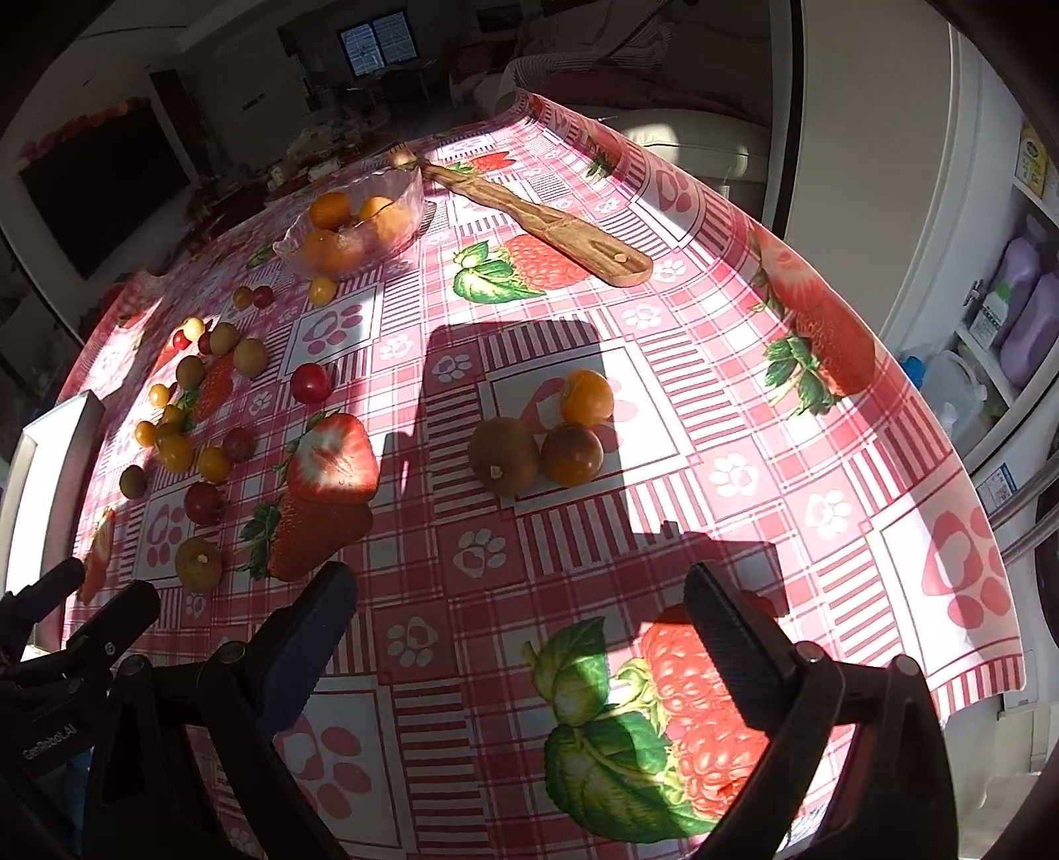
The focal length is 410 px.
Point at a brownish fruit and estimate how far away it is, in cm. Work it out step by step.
Position in the image: (502, 452)
Endpoints: (504, 417), (504, 495)
Span in the image = 495 - 417 = 78 px
Physical span: about 2.8 cm
Depth = focal length * physical span / span in the image = 410 * 2.8 / 78 = 14.7 cm
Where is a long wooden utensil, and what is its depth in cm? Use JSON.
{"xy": [590, 246], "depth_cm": 21.3}
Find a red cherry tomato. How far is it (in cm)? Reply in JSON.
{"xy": [310, 386], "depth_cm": 18.6}
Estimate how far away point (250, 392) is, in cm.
22.3
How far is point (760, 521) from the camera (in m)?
0.123
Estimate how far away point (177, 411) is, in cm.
22.0
